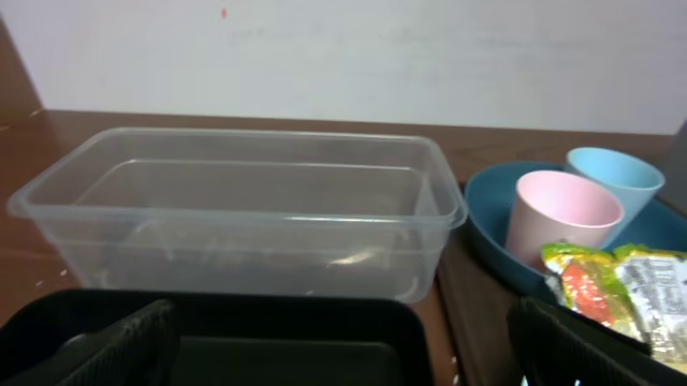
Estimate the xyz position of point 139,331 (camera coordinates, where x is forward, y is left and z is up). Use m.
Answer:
(0.077, 0.046, -0.031)

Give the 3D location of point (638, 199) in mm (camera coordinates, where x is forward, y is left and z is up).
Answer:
(292, -247, -5)

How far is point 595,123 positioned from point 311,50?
0.493m

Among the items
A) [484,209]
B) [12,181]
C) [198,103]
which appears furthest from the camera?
[198,103]

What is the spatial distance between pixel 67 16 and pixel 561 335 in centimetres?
71.1

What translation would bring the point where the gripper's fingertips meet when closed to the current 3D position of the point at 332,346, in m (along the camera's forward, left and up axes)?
(0.163, 0.009, -0.080)

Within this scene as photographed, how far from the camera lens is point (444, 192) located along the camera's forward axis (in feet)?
0.903

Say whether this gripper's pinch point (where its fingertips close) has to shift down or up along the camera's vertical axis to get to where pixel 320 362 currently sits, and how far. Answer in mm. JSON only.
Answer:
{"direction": "down", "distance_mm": 87}

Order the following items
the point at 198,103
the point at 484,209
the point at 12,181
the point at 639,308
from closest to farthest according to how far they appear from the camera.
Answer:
the point at 639,308, the point at 484,209, the point at 12,181, the point at 198,103

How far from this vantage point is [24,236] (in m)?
0.341

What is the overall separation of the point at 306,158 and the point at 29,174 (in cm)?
37.3

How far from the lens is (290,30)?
0.521 metres

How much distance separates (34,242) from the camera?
333mm

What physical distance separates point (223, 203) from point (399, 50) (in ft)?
1.152

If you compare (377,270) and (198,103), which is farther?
(198,103)

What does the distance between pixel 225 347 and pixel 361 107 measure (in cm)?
43.5

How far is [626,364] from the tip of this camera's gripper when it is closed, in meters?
0.061

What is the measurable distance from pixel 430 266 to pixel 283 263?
111 millimetres

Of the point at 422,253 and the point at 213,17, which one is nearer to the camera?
the point at 422,253

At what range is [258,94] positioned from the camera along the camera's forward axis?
1.896 ft

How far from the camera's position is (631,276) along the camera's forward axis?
0.767 ft

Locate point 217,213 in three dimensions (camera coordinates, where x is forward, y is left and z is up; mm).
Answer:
(233, 86, -14)

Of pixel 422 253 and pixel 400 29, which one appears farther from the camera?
pixel 400 29

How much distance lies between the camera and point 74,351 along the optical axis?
65 mm

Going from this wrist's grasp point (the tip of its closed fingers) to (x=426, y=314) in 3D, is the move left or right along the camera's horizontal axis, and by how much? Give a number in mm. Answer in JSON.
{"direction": "right", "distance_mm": 67}

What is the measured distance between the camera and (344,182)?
0.359 metres

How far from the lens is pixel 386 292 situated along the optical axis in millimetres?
285
